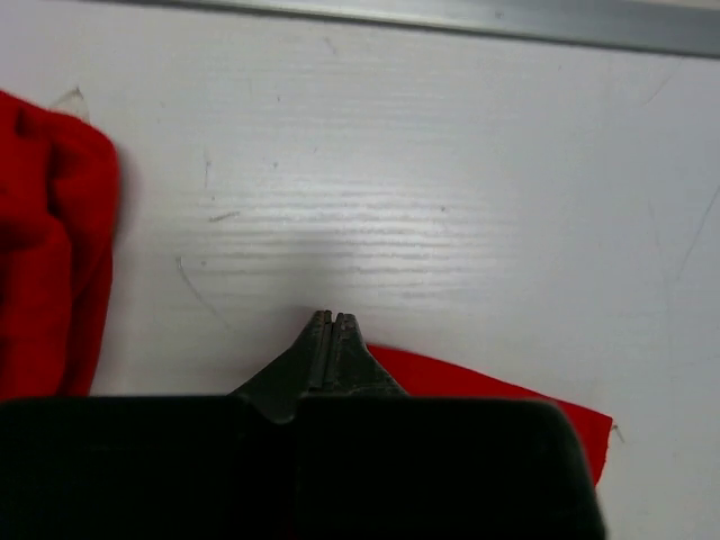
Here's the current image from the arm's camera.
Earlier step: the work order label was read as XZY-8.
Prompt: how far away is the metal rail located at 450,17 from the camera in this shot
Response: 18.4 cm

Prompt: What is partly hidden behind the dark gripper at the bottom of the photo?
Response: A piece of red fabric is partly hidden behind the gripper, lying on the pale surface.

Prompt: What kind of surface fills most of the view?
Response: It is a pale, whitish surface with scuffs and scratches on it.

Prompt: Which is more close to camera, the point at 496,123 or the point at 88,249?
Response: the point at 88,249

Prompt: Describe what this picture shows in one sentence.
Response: A dark gripper points over a scuffed pale surface with red fabric at the left and near the bottom, and a grey metallic strip along the top.

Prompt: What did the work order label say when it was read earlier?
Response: XZY-8

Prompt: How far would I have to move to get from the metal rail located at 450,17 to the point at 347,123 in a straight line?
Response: 6.3 cm

